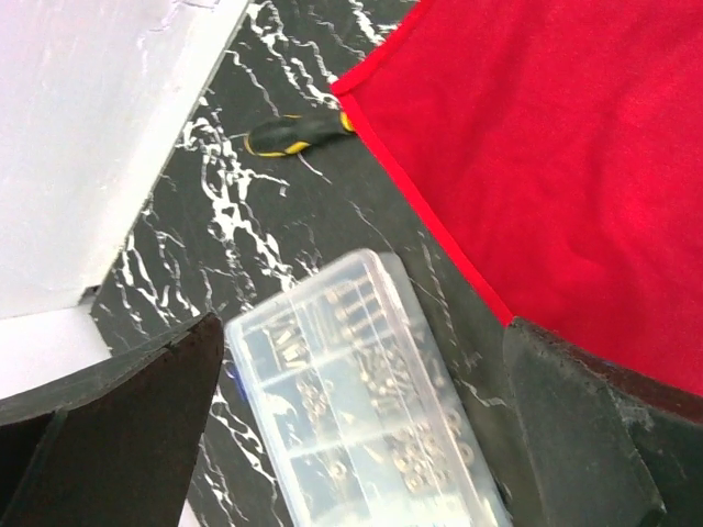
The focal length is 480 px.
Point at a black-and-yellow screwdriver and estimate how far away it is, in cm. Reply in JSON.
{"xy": [282, 136], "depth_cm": 31.7}
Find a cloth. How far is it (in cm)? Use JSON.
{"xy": [602, 137], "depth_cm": 23.0}
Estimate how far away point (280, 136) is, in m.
0.317
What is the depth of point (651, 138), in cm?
21.8
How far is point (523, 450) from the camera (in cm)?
26.7
